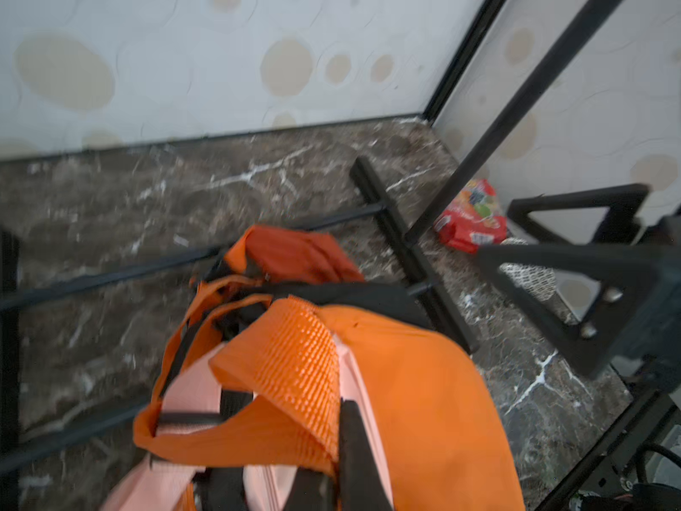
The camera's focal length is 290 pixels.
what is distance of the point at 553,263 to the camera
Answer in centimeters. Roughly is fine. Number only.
15
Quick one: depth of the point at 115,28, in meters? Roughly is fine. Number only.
0.38
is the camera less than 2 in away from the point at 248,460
no
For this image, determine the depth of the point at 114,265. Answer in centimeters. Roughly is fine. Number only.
39
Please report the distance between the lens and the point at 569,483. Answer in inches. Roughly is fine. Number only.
16
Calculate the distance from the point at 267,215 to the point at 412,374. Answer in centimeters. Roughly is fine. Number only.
34
